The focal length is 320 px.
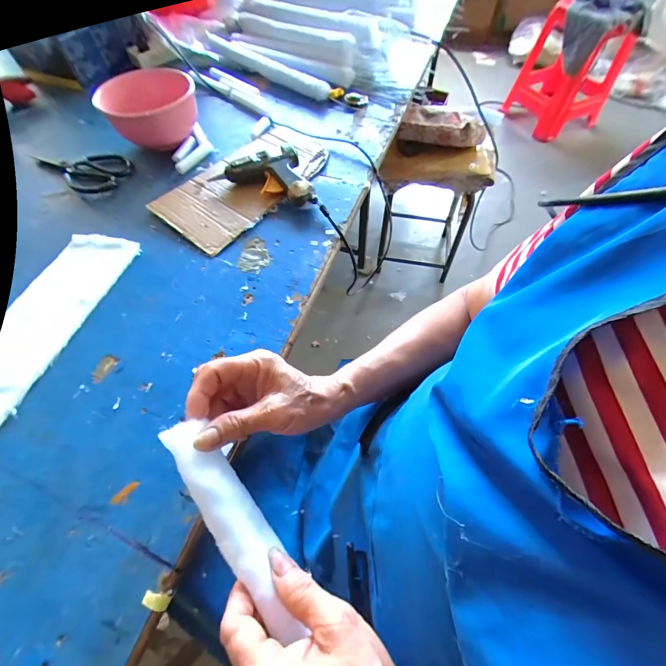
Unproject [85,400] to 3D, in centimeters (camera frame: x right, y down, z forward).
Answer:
(-25.1, 6.9, 32.0)

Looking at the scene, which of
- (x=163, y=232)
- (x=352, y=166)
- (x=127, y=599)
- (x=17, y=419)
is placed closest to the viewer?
(x=127, y=599)

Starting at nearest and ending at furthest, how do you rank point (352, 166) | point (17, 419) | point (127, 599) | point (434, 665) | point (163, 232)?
point (434, 665) < point (127, 599) < point (17, 419) < point (163, 232) < point (352, 166)

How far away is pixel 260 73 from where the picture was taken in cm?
67.0

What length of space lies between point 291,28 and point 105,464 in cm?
85.3

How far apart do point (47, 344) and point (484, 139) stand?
3.273 ft

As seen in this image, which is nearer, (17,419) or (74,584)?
(74,584)

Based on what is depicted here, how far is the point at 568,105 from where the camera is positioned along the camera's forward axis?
1.402 metres

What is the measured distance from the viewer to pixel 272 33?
682mm

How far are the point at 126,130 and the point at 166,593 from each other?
1.982ft

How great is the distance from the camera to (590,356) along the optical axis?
0.137 meters

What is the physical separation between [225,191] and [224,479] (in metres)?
0.411

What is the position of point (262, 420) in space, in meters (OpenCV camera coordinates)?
(-0.051, 0.064, 0.229)

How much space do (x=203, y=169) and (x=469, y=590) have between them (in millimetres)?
595

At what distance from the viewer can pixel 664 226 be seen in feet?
0.458

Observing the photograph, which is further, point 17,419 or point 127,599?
point 17,419

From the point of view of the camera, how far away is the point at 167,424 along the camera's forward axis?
303 millimetres

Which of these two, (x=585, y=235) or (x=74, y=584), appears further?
(x=74, y=584)

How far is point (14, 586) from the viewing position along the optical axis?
0.809 feet

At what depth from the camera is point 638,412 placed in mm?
124

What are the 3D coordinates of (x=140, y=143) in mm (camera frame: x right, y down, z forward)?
(-314, -309, 514)

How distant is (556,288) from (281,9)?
35.40 inches

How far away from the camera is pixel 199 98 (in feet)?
2.067
